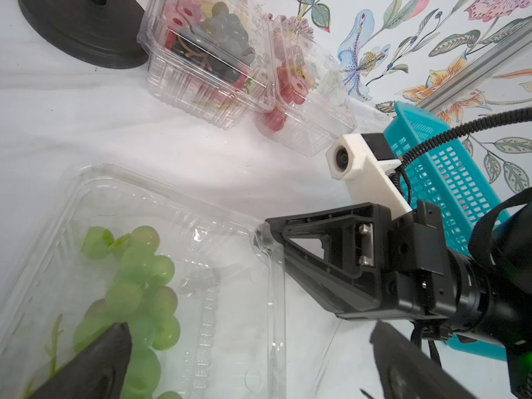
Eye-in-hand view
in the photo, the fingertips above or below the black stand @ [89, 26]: Below
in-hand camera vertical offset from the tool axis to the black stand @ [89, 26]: Up: 0.113 m
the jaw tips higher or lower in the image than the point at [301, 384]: Higher
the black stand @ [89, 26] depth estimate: 0.222 m
